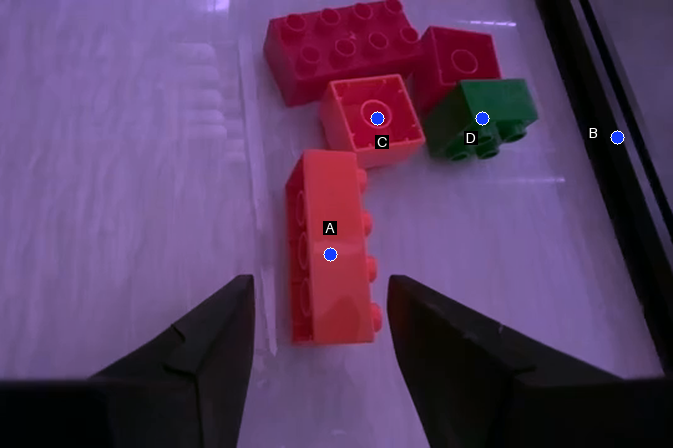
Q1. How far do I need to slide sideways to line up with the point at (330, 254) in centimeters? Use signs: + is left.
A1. -0.5

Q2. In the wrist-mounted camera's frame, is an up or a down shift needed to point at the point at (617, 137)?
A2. up

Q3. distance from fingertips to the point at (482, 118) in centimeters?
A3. 10.8

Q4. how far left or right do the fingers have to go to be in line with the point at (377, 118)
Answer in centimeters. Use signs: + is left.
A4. -2.8

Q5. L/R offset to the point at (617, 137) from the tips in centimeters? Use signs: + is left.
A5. -16.0

